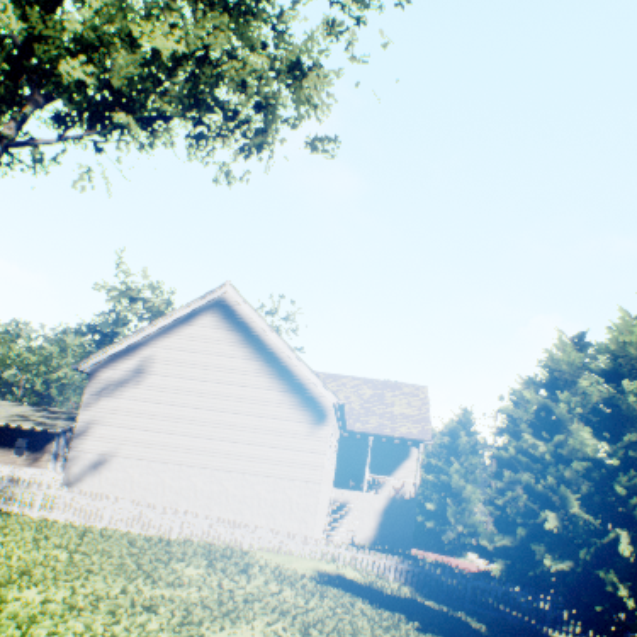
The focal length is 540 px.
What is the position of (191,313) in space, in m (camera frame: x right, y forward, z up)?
(-5.36, 24.07, 0.06)

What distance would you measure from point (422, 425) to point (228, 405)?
47.3 ft

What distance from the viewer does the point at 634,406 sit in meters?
15.0

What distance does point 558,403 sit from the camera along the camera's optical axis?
816 inches

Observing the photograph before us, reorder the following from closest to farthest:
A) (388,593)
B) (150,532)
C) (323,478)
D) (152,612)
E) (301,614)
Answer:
(152,612) → (301,614) → (388,593) → (150,532) → (323,478)

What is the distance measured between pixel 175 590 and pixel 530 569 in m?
13.4

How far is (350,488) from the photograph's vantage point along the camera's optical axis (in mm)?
33072

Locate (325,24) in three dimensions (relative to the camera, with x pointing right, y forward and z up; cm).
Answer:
(32, 1841, 923)

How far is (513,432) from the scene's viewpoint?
26.4 metres

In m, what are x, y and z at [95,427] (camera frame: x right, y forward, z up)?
(-8.96, 22.73, -4.57)

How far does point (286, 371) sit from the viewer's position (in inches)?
904

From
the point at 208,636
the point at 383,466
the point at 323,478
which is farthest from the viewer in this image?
the point at 383,466

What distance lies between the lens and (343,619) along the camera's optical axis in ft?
37.0

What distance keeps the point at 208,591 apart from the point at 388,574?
337 inches

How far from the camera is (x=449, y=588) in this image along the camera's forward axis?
1730 cm

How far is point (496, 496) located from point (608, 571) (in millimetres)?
12814

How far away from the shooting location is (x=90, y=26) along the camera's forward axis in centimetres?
1967

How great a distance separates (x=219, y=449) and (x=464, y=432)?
26.9 meters

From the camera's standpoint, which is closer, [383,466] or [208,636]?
[208,636]

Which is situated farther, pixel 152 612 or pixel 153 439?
pixel 153 439

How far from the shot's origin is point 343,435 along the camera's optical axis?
1288 inches

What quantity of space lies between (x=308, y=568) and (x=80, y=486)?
10.4 meters

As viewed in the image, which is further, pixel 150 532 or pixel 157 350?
pixel 157 350
